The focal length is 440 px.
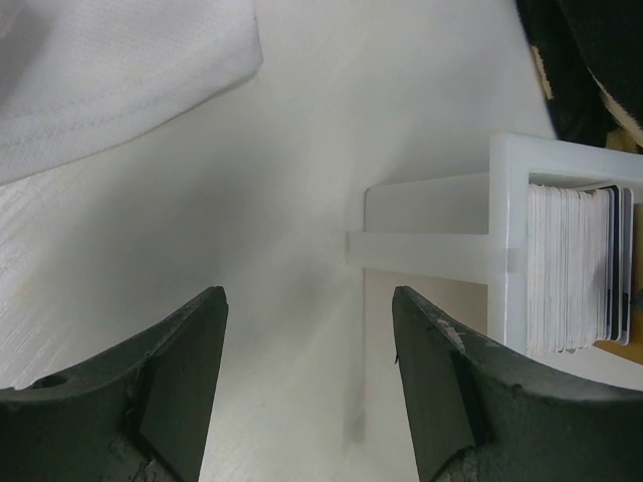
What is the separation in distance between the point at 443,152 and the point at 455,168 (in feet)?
0.04

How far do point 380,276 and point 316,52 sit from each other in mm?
95

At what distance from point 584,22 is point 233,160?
18.3 centimetres

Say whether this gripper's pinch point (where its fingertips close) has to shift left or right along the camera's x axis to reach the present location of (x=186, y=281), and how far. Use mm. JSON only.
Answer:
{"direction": "left", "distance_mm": 43}

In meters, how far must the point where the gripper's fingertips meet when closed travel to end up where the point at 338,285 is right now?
0.04

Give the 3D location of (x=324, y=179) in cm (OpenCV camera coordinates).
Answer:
(0.1, -2.5, 17.8)

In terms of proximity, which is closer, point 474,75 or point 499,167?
point 499,167

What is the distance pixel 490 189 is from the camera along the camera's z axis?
12.4cm

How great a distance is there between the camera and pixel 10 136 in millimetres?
120

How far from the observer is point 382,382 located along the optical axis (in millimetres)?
183

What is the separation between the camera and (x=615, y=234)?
0.15 m

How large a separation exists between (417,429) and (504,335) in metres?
0.04

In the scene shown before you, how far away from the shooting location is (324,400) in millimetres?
181

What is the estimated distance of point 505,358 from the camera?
0.08 m

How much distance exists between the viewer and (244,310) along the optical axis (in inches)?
6.40

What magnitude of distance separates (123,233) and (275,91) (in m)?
0.08

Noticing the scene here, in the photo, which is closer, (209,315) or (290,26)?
(209,315)

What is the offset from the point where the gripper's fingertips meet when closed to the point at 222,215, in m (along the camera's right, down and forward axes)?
(-0.032, -0.028, 0.008)

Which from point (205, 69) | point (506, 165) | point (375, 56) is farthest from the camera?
point (375, 56)

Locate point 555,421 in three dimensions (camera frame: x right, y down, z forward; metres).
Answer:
(0.027, 0.021, 0.050)

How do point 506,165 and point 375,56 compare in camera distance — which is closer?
point 506,165

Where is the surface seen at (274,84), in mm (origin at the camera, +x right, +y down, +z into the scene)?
(-18, -60, 166)

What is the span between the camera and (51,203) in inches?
5.12

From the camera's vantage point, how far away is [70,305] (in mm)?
133

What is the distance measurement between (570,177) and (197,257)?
126mm

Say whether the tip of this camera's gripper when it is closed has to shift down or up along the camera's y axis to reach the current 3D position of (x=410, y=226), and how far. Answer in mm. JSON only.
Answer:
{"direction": "up", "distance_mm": 24}

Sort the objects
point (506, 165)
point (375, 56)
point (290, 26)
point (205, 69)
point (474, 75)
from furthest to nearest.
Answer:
point (474, 75) > point (375, 56) > point (290, 26) > point (205, 69) > point (506, 165)
